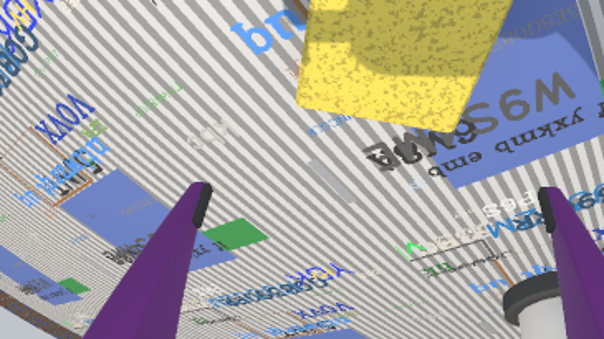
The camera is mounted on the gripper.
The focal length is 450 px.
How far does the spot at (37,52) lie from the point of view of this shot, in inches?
Estimated at 9 inches.
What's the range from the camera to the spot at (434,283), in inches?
Estimated at 14 inches.
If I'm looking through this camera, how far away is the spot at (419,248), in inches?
That's 13 inches.
